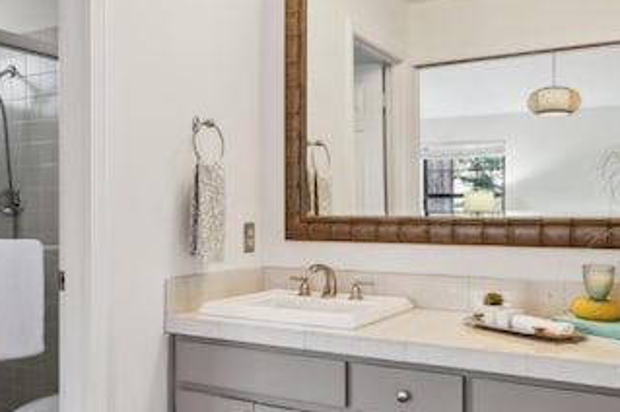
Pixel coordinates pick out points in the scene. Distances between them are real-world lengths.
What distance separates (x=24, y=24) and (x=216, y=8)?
4.94 feet

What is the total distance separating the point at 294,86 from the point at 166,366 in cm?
122

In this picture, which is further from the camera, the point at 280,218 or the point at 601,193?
the point at 280,218

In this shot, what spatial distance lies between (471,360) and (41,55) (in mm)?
2713

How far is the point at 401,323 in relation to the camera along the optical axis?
2.06 meters

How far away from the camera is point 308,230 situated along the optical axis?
2.62m

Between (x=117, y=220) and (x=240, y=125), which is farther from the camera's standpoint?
(x=240, y=125)

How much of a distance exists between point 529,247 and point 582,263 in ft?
0.58

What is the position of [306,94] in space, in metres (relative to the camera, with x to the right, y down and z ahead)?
(-0.01, -0.46, 2.64)

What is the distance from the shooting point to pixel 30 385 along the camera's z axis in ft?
10.7

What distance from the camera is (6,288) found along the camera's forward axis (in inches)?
106

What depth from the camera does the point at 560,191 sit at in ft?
7.01

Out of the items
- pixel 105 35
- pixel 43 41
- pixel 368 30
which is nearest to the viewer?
pixel 105 35

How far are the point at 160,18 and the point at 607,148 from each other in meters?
1.57

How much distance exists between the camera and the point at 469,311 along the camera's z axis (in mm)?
2255

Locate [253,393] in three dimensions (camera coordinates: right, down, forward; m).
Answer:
(-0.18, 0.61, 2.06)

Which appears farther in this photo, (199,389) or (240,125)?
(240,125)

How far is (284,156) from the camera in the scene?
8.80 ft

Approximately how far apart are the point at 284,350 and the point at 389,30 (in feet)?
4.25

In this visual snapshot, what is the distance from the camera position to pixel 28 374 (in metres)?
3.28

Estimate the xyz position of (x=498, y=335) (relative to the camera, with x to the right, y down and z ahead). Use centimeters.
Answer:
(55, 38, 184)

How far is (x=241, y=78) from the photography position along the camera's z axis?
265cm

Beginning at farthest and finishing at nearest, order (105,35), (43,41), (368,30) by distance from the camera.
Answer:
1. (43,41)
2. (368,30)
3. (105,35)
